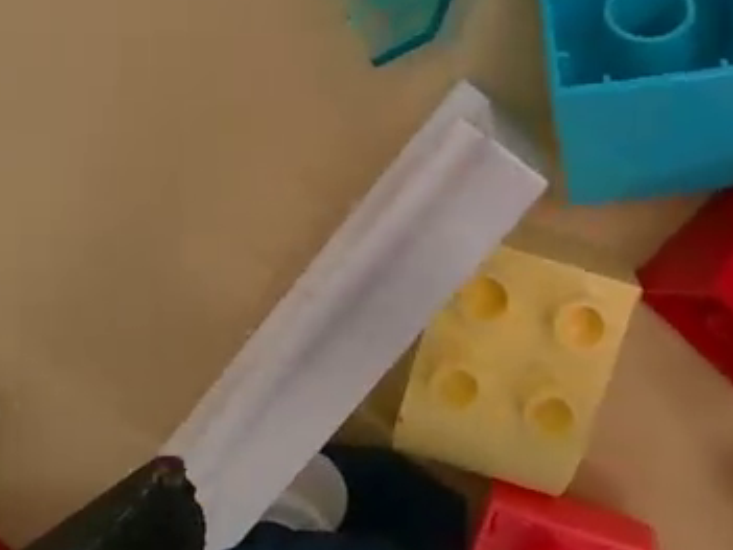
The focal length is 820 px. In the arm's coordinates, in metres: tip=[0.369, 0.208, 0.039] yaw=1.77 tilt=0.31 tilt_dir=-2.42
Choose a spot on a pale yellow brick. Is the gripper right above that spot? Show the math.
Pale yellow brick: at (516, 367)
Where the gripper would land: (512, 369)
Error right in the picture ≈ 0.001 m
Error up in the picture ≈ 0.001 m
Picture right, in the arm's axes = (cos(yaw), sin(yaw)) = (cos(1.77), sin(1.77)) = (-0.198, 0.980)
Picture up, in the arm's axes = (-sin(yaw), cos(yaw)) = (-0.980, -0.198)
Move = error right × picture right + error up × picture up = 0.001 × (-0.198, 0.980) + 0.001 × (-0.980, -0.198) = (-0.001, 0.001) m
Goal = tip + move = (0.369, 0.208) + (-0.001, 0.001) = (0.368, 0.209) m
Distance to move = √((-0.001)² + 0.001²) = 0.001 m
Lined up (within 0.02 m)? 0.001 < 0.02, so yes
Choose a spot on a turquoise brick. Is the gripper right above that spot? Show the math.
Turquoise brick: at (656, 55)
Where the gripper would land: (512, 369)
Error right in the picture ≈ 0.022 m
Error up in the picture ≈ 0.052 m
Picture right, in the arm's axes = (cos(yaw), sin(yaw)) = (cos(1.77), sin(1.77)) = (-0.198, 0.980)
Picture up, in the arm's axes = (-sin(yaw), cos(yaw)) = (-0.980, -0.198)
Move = error right × picture right + error up × picture up = 0.022 × (-0.198, 0.980) + 0.052 × (-0.980, -0.198) = (-0.055, 0.011) m
Goal = tip + move = (0.369, 0.208) + (-0.055, 0.011) = (0.314, 0.219) m
Distance to move = √((-0.055)² + 0.011²) = 0.056 m
Lined up (within 0.02 m)? 0.056 ≥ 0.02, so no
